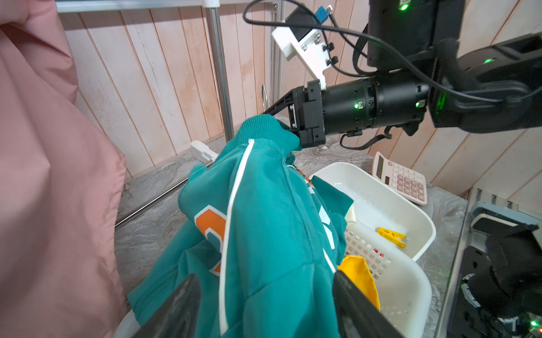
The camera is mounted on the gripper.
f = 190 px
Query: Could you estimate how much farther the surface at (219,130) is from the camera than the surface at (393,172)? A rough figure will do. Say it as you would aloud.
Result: two hundred millimetres
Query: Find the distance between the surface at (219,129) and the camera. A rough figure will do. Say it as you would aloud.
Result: seven hundred thirty-four millimetres
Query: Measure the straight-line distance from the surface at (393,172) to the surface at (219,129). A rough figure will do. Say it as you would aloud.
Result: five hundred ninety-six millimetres
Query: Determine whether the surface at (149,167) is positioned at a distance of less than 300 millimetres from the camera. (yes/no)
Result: no
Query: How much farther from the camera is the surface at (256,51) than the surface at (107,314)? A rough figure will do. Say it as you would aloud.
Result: four hundred ninety-two millimetres
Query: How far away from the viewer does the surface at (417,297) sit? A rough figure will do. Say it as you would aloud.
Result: two hundred forty-four millimetres
